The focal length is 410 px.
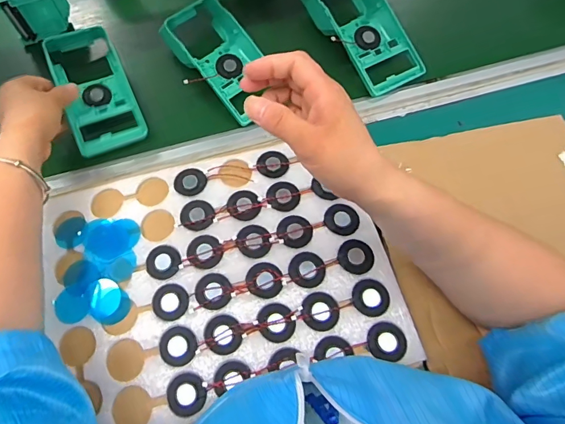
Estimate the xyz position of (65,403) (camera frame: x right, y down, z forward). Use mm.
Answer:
(-159, 140, 293)

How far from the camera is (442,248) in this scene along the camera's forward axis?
332 millimetres

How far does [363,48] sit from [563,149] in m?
0.262

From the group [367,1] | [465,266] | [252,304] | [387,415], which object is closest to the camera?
[387,415]

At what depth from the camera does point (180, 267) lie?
1.288ft

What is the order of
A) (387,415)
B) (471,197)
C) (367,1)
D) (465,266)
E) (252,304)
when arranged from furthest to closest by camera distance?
(367,1) > (471,197) > (252,304) > (465,266) > (387,415)

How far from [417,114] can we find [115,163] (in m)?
0.381

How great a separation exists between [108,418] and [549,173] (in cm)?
52.2

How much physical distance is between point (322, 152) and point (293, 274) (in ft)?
0.491

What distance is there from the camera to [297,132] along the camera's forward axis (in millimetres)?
286

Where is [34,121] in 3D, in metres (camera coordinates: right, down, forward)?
(-0.232, -0.084, 0.360)

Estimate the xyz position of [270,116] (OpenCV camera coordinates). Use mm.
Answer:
(-9, -69, 294)

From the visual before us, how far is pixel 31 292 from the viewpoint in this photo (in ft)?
1.001

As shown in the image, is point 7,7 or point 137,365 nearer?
point 137,365

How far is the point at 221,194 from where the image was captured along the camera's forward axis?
423 millimetres

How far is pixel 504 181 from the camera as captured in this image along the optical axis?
503 millimetres

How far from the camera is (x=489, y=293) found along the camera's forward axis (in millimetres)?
359

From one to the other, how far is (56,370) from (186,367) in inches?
4.45

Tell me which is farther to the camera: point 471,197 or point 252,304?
point 471,197

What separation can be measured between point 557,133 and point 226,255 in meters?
0.411

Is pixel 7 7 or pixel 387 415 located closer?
pixel 387 415

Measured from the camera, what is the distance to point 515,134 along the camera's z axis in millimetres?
504

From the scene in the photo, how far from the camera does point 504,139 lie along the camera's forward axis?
50.4 centimetres
